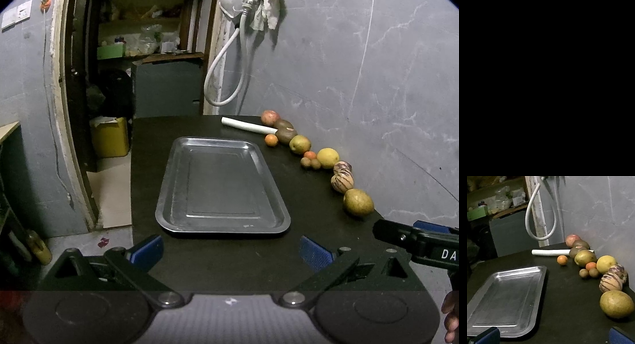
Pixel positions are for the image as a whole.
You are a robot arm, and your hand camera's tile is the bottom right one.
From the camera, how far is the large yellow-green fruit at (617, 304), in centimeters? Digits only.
27.7

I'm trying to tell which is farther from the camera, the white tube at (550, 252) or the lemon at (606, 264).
white tube

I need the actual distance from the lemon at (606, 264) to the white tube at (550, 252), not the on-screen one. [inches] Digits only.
10.5

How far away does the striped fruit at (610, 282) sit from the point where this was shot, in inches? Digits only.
13.6

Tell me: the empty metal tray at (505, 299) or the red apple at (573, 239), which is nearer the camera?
empty metal tray

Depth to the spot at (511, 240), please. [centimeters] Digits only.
138.6

